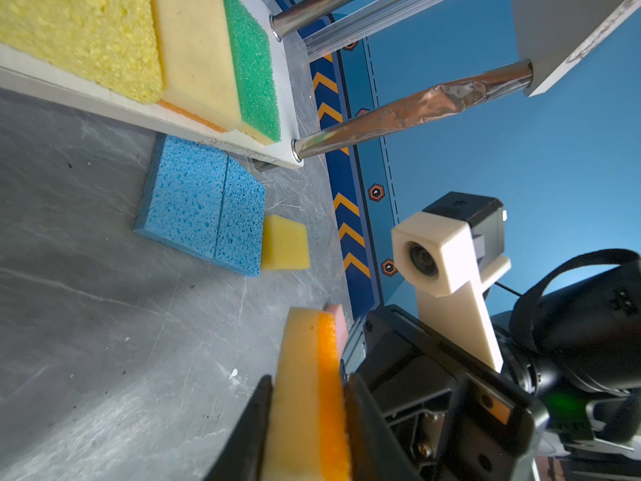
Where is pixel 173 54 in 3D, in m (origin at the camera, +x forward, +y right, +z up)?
(0.165, -0.093, 0.110)

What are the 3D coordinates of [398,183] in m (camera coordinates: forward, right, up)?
(0.727, 0.206, 0.143)

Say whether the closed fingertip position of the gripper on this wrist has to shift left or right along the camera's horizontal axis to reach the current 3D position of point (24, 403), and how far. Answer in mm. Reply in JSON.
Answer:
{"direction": "left", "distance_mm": 158}

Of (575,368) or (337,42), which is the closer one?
(575,368)

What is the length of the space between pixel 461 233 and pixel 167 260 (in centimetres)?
22.9

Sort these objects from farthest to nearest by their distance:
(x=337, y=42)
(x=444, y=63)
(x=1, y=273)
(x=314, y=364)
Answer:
(x=337, y=42)
(x=444, y=63)
(x=1, y=273)
(x=314, y=364)

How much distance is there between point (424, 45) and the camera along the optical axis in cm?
67.7

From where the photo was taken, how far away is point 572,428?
19.7 centimetres

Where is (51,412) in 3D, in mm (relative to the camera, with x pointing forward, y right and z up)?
(153, -157, -94)

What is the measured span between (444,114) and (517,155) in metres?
0.458

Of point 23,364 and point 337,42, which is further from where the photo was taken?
point 337,42

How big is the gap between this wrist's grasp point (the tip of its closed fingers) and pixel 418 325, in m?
0.107

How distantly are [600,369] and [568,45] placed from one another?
0.214 metres

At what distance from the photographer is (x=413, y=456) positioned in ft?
0.487

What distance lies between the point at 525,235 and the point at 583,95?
0.293 meters

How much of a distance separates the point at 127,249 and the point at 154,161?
76 millimetres

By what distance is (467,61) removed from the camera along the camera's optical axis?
25.64 inches

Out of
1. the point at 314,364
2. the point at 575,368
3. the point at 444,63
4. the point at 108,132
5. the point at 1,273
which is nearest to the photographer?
the point at 314,364

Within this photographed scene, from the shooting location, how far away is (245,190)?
0.336 meters

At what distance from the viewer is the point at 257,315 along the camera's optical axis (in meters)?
0.349

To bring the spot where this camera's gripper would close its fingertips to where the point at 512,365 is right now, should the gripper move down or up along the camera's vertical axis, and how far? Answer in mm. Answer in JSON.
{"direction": "down", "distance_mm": 22}

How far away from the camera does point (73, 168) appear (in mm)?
177

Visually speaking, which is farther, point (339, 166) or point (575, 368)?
point (339, 166)

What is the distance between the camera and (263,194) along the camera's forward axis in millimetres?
376

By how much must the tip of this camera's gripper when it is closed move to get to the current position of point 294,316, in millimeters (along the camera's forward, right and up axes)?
(18, -7, 20)

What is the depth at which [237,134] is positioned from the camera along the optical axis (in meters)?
0.252

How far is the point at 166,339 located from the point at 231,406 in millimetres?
110
